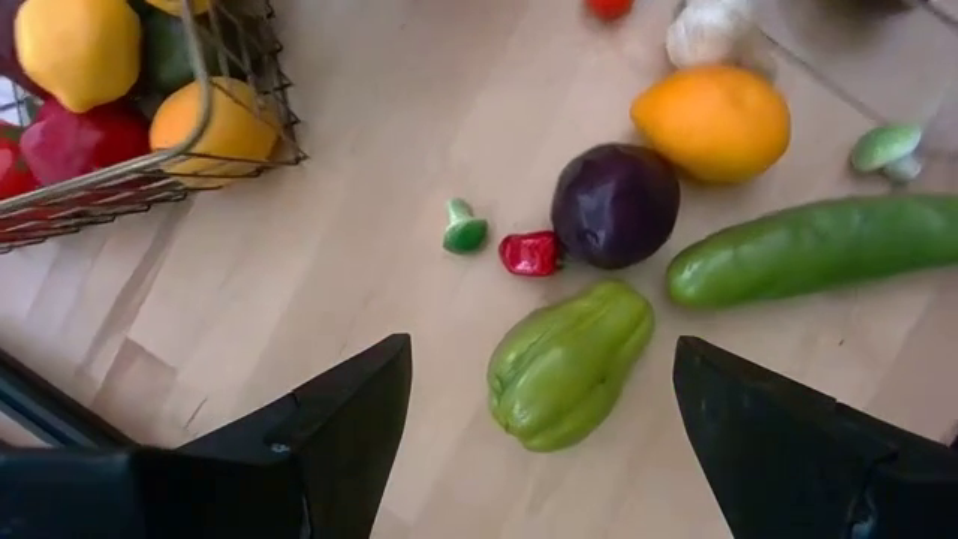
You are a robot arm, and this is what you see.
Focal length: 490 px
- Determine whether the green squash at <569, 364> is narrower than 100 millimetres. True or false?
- true
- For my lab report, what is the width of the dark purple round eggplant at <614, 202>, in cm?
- 6.4 centimetres
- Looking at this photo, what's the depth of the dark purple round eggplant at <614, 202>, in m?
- 0.239 metres
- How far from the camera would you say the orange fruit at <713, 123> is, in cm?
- 23.5 centimetres
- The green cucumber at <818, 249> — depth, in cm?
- 23.8 centimetres
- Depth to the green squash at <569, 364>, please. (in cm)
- 23.7 centimetres
